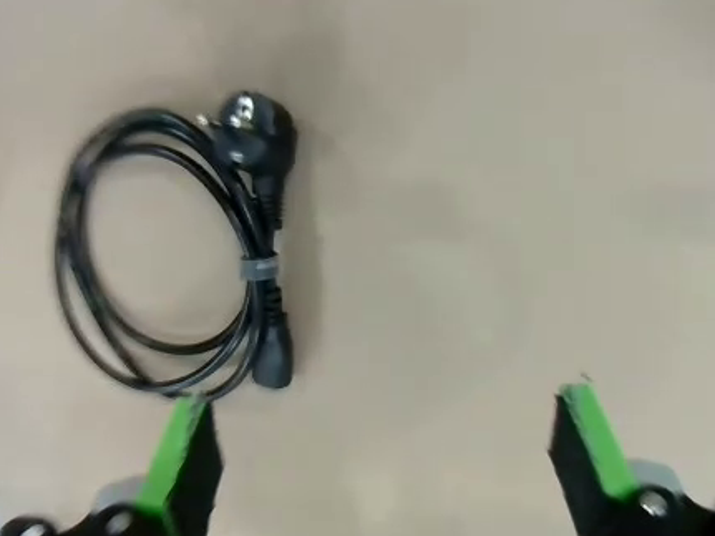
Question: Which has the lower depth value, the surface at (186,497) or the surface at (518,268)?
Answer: surface at (186,497)

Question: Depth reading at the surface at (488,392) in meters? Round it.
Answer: 0.31

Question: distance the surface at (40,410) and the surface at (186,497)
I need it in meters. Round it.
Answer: 0.36

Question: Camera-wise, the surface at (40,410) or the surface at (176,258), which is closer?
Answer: surface at (176,258)

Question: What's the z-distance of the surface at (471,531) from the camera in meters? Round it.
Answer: 0.34

